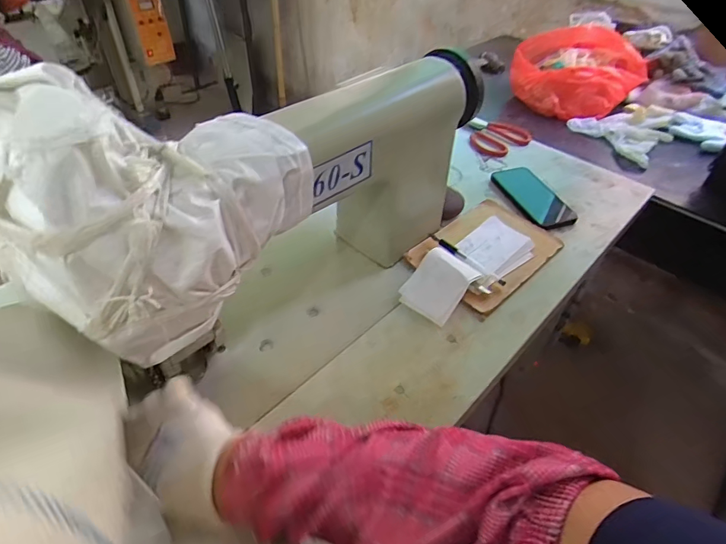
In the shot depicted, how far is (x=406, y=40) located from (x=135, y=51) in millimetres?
1325

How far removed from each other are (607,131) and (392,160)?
1.848ft

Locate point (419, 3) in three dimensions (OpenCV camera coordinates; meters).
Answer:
(0.199, -0.942, 1.571)

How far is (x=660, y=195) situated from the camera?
79.7 cm

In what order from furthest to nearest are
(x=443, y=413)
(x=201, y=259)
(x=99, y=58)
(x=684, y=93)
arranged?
(x=99, y=58)
(x=684, y=93)
(x=443, y=413)
(x=201, y=259)

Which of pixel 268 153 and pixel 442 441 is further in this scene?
pixel 268 153

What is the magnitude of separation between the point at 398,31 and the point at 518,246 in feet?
4.44

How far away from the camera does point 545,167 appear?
2.738ft

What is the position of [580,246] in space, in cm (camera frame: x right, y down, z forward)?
(33.1, -3.8, 68.2)

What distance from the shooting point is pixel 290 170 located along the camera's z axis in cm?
40.3

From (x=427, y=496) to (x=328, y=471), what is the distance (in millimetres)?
71

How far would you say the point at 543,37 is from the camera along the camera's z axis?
3.411 feet

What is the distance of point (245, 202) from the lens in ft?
1.26

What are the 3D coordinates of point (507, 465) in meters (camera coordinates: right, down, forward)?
(0.097, 0.130, 0.300)

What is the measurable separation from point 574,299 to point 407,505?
0.76 metres

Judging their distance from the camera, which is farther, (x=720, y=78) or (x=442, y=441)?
(x=720, y=78)

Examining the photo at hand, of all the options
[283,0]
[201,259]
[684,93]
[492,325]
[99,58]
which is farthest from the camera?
[99,58]

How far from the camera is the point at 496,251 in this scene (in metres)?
0.66

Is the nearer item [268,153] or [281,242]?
[268,153]

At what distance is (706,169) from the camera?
0.80m

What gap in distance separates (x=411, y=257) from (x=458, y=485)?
1.287 ft

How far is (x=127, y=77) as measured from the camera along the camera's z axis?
221.2cm

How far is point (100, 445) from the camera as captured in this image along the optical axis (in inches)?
10.96
